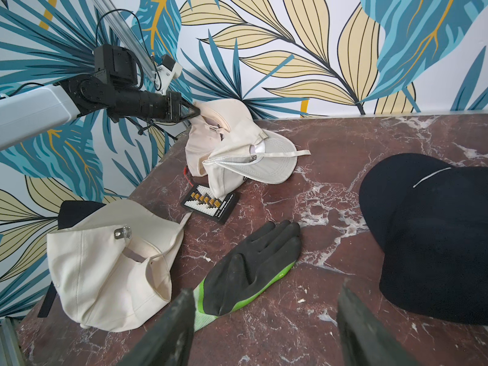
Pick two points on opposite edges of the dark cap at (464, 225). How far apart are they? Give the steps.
Physical size ≈ 14.9 cm
Opposite edges: (449, 320), (474, 167)
Apparent size = sqrt((474 - 449)^2 + (320 - 167)^2) = 155 px
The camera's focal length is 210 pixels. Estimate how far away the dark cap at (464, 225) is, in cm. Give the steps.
Distance = focal length * physical size / apparent size = 210 * 14.9 / 155 = 20.2 cm
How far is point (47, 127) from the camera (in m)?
0.34
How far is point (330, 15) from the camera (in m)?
0.40
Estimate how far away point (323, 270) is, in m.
0.31
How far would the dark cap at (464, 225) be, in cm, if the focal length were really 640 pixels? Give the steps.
Distance = focal length * physical size / apparent size = 640 * 14.9 / 155 = 61.5 cm
